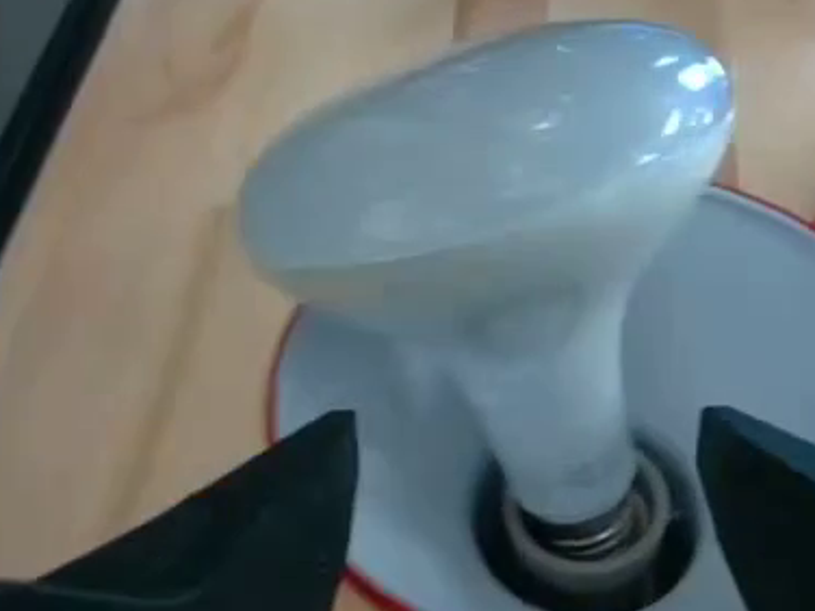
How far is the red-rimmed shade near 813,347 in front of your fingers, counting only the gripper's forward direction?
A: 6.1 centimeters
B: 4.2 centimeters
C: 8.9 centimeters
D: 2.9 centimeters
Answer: B
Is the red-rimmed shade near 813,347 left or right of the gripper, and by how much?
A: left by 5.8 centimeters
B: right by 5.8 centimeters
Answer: B
